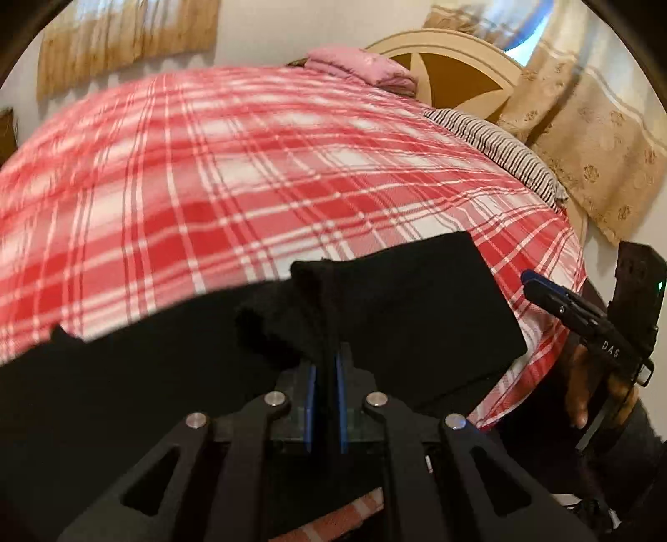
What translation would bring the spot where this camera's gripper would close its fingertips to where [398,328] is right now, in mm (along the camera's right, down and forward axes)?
(48, -5, 32)

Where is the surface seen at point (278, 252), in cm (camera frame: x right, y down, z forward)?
(-3.8, -2.4, 19.7)

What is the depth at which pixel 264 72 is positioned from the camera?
2.622ft

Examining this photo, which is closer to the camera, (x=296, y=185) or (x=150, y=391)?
(x=150, y=391)

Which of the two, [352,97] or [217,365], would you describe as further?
[352,97]

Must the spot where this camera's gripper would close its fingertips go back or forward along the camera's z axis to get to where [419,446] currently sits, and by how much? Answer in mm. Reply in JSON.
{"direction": "back", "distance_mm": 74}

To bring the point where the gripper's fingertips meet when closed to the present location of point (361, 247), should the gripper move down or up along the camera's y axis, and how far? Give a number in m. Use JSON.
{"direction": "up", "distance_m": 0.066}

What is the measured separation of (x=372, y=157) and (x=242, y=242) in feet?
0.872

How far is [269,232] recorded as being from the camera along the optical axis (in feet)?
0.680

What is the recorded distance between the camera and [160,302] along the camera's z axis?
147 mm

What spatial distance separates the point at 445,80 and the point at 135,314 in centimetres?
161.7

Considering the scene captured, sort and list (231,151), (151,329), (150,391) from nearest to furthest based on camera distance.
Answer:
(150,391) → (151,329) → (231,151)

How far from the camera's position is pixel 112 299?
0.135 meters

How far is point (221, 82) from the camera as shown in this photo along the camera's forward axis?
1.890ft

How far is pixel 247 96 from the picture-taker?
18.59 inches

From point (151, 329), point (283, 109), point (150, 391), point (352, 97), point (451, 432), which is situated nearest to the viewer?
point (451, 432)

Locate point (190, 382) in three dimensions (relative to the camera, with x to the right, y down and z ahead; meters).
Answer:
(-0.071, 0.051, 0.113)

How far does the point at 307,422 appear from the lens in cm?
7.2

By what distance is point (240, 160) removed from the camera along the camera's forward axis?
269 millimetres

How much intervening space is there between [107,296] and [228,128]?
0.317 m

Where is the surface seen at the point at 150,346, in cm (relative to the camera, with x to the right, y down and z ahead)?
(-10.0, 3.6, 11.8)

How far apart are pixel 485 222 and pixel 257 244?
29.9cm

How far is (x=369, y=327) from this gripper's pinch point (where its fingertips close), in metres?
0.040

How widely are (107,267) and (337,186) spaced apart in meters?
0.245

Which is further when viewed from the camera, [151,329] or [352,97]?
[352,97]

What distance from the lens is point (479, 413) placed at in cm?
15.3

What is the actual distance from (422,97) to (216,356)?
1616 mm
